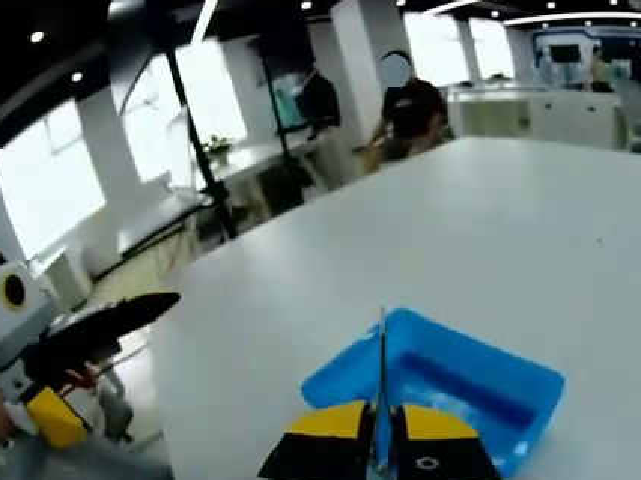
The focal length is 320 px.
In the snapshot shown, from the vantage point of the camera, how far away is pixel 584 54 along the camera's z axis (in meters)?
3.059

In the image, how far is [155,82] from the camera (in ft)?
11.107

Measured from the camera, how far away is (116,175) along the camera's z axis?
3.484 m

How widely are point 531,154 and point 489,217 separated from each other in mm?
443

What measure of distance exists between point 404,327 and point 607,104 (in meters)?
2.500

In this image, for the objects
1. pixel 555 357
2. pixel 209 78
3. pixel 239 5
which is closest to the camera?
pixel 555 357

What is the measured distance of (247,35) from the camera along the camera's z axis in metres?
3.691

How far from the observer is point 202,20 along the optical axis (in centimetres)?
277.6

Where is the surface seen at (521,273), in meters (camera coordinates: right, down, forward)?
(0.250, 0.041, 0.341)

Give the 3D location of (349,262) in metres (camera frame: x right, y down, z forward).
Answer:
(0.046, 0.036, 0.507)

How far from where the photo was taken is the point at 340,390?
25.8 centimetres

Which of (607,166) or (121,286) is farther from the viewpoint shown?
(121,286)

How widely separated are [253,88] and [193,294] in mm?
4133

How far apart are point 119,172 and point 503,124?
15.143ft

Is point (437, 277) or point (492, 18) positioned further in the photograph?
point (492, 18)

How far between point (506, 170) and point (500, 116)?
2.800 meters

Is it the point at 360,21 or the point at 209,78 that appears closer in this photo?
the point at 360,21

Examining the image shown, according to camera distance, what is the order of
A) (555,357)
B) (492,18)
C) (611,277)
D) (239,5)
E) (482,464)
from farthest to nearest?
(492,18), (239,5), (611,277), (555,357), (482,464)

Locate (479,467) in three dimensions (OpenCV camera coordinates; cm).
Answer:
(3.5, 5.4, 5.4)

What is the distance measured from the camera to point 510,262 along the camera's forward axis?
1.203 ft

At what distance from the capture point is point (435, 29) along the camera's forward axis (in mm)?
4364

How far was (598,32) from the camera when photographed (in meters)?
2.890

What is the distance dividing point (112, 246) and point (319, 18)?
432.0cm
